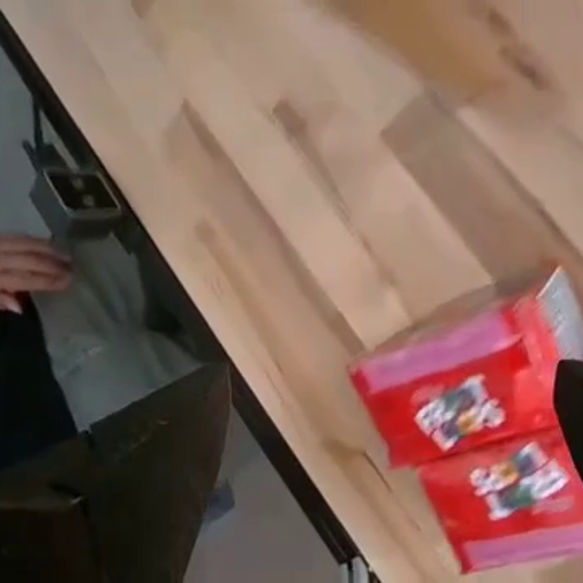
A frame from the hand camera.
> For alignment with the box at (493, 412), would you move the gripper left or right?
right
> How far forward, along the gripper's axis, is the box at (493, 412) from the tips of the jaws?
approx. 0.049m
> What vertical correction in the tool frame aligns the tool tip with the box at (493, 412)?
0.040m down
